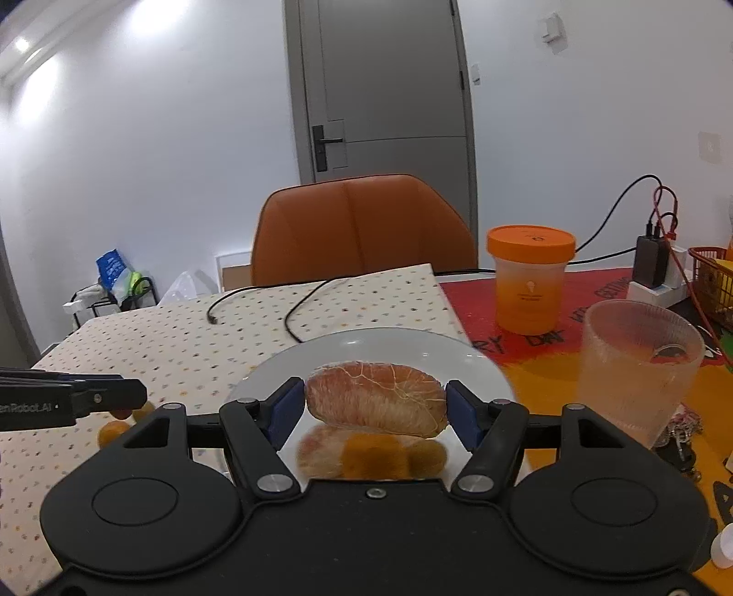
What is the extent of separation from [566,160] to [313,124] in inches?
45.13

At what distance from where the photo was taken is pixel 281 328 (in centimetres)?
41.1

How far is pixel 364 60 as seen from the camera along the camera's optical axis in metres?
1.344

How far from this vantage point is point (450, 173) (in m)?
1.595

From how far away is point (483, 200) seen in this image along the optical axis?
1560 millimetres

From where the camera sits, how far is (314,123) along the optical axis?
1.452m

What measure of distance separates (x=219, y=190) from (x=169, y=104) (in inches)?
23.31

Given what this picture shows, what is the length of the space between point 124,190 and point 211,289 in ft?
2.647

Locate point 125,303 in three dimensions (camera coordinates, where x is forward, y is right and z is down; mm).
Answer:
(1541, -1409, 2)

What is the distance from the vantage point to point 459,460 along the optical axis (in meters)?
0.195

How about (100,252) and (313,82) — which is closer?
(313,82)

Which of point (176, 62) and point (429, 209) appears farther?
point (176, 62)

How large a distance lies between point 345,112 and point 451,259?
1140mm

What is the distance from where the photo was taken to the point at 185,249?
164.3cm

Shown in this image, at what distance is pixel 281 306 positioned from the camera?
47.2 centimetres

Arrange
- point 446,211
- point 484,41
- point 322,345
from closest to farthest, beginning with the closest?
point 322,345 < point 446,211 < point 484,41

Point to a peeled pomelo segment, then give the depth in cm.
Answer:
[376, 404], 12.3 cm

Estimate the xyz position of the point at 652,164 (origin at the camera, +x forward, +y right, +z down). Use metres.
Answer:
(0.493, 0.572, -0.287)
